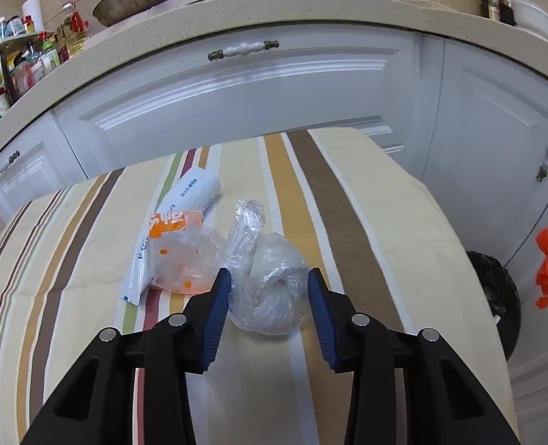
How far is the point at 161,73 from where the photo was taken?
31.4cm

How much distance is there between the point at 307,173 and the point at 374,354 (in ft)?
0.65

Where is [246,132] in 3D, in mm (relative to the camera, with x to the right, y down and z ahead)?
(-53, -175, 440)

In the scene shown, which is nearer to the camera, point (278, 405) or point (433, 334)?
point (433, 334)

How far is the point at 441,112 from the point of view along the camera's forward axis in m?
0.41

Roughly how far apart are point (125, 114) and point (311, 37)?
368 millimetres

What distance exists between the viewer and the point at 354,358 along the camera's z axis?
64mm

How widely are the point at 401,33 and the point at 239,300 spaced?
571mm

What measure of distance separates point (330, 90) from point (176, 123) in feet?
1.00

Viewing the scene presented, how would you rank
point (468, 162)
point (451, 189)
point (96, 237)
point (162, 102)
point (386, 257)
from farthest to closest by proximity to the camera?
point (451, 189) > point (468, 162) > point (162, 102) > point (96, 237) > point (386, 257)

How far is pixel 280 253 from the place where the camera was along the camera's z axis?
0.401 feet

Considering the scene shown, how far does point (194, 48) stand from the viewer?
0.984ft

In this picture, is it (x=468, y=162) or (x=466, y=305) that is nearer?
(x=466, y=305)

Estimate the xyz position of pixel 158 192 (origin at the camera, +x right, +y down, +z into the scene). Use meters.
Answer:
(-0.135, -0.034, 0.254)

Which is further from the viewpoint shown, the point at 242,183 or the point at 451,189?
the point at 451,189

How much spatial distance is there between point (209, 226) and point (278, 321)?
4.57 inches

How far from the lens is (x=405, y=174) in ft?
0.73

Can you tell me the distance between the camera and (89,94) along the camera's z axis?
0.29m

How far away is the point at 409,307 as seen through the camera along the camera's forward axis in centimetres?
12.7

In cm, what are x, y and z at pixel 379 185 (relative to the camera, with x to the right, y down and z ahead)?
(10.2, -3.5, 21.2)

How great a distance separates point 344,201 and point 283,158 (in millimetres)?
97

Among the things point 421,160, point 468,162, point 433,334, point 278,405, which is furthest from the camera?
point 421,160

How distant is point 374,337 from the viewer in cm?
6.8
